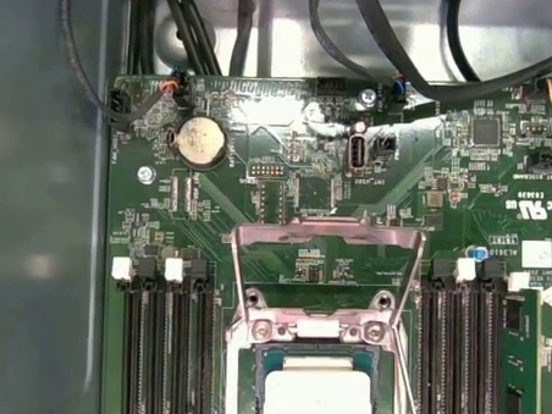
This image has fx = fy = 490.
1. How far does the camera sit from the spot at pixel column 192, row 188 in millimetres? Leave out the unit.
211
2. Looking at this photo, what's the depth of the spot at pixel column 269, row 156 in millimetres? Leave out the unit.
212
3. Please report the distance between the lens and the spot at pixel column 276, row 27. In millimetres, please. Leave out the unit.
234
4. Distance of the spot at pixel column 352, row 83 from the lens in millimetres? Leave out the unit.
215
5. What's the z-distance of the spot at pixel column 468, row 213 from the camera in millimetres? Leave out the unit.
207
